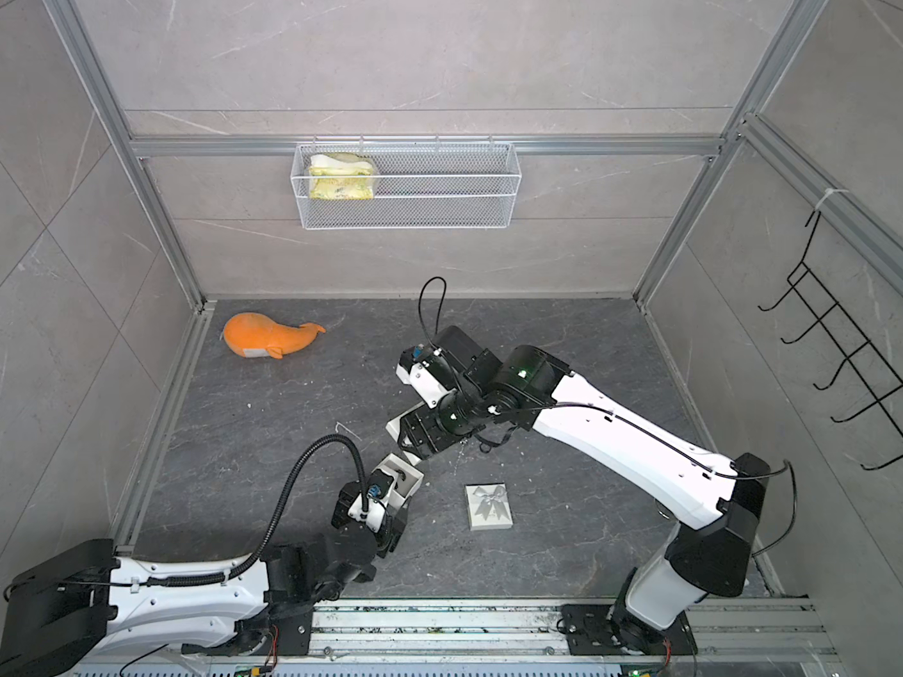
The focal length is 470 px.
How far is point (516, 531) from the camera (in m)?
0.853
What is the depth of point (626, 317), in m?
1.192
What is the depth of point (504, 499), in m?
0.856
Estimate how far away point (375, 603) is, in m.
0.784
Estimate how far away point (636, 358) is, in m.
1.112
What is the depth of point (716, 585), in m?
0.461
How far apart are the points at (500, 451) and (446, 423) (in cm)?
38.4
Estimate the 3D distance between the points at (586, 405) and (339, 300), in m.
0.846
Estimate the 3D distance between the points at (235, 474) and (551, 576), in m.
0.615
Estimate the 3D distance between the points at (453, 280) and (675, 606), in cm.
81.6
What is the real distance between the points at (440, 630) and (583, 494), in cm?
36.6
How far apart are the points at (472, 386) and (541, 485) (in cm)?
48.1
